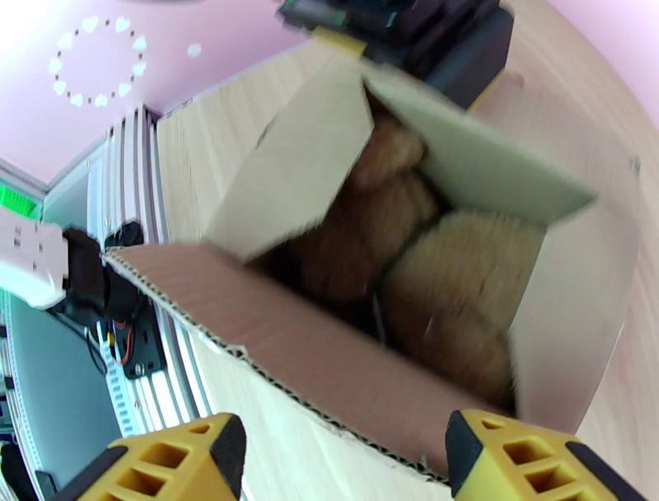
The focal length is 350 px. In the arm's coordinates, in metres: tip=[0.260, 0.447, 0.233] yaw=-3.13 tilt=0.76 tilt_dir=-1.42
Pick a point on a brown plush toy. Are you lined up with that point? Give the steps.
Brown plush toy: at (447, 272)
Spot straight below the gripper: (378, 377)
Offset right in the picture ≈ 0.050 m
Offset up in the picture ≈ 0.071 m
Picture right, in the arm's axes = (cos(yaw), sin(yaw)) = (cos(-3.13), sin(-3.13)) = (-1.000, -0.012)
Picture up, in the arm's axes = (-sin(yaw), cos(yaw)) = (0.012, -1.000)
Move = offset right × picture right + offset up × picture up = 0.050 × (-1.000, -0.012) + 0.071 × (0.012, -1.000) = (-0.049, -0.072) m
Target = tip + move = (0.260, 0.447) + (-0.049, -0.072) = (0.211, 0.375) m
Distance to move = √((-0.049)² + (-0.072)²) = 0.087 m
Lined up (within 0.02 m)? 0.087 ≥ 0.02, so no
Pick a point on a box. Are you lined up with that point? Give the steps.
Box: at (527, 159)
Spot straight below the gripper: (378, 377)
Offset right in the picture ≈ 0.094 m
Offset up in the picture ≈ 0.118 m
Picture right, in the arm's axes = (cos(yaw), sin(yaw)) = (cos(-3.13), sin(-3.13)) = (-1.000, -0.012)
Picture up, in the arm's axes = (-sin(yaw), cos(yaw)) = (0.012, -1.000)
Move = offset right × picture right + offset up × picture up = 0.094 × (-1.000, -0.012) + 0.118 × (0.012, -1.000) = (-0.093, -0.119) m
Target = tip + move = (0.260, 0.447) + (-0.093, -0.119) = (0.167, 0.328) m
Distance to move = √((-0.093)² + (-0.119)²) = 0.151 m
Lined up (within 0.02 m)? 0.151 ≥ 0.02, so no
